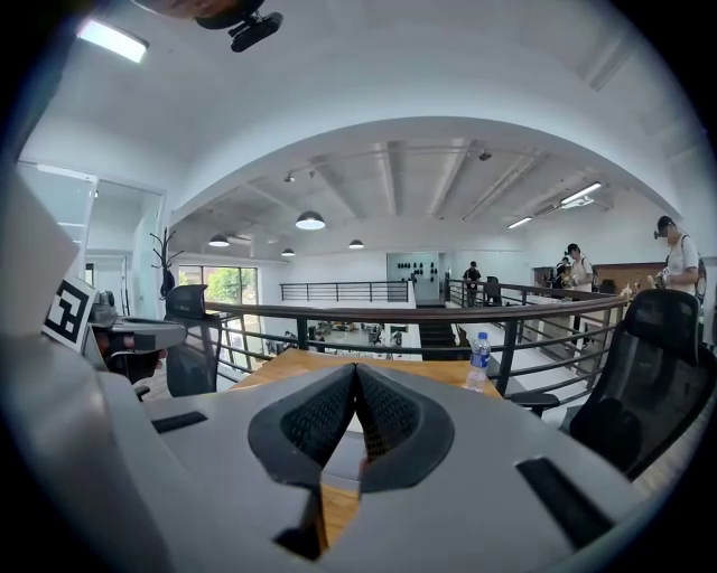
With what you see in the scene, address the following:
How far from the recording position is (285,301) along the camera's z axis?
704.4 cm

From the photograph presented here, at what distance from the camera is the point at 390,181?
3.883 meters

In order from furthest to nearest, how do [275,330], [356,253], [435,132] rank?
[356,253] → [275,330] → [435,132]

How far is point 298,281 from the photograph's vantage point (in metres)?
6.932

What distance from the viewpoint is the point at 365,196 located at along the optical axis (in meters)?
4.748

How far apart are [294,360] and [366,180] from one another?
14.683 feet

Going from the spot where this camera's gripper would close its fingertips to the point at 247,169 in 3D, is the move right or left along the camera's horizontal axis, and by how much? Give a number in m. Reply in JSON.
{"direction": "left", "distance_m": 0.980}

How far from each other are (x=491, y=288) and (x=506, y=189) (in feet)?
8.747

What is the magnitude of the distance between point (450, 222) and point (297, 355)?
244.97 inches

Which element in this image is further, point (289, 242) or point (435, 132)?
point (289, 242)

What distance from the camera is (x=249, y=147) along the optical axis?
3.619 ft

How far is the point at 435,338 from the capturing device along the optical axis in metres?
4.184

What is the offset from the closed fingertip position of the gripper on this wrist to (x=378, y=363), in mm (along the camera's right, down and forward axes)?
(97, 342, 672)

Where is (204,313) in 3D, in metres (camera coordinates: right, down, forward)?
(-0.743, 0.149, 0.632)

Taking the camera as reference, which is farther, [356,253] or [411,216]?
[356,253]

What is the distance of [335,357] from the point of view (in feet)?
2.771

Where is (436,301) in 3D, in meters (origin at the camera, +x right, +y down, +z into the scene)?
(2.756, 0.677, 5.744)

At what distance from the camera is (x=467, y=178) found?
10.862 ft

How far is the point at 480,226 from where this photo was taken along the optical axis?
5.013 metres

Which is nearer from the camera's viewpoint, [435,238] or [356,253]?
[435,238]

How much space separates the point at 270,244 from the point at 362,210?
3507 millimetres

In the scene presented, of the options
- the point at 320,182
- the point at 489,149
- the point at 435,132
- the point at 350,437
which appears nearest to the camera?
the point at 350,437

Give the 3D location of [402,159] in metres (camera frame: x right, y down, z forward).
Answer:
(0.938, -2.702, 3.146)

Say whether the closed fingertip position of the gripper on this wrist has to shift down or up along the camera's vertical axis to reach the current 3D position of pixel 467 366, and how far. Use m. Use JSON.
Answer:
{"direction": "down", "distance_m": 0.343}

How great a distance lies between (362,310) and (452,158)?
12.649 ft

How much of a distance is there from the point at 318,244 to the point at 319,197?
2257 mm

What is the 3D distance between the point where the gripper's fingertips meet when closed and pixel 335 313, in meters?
0.904
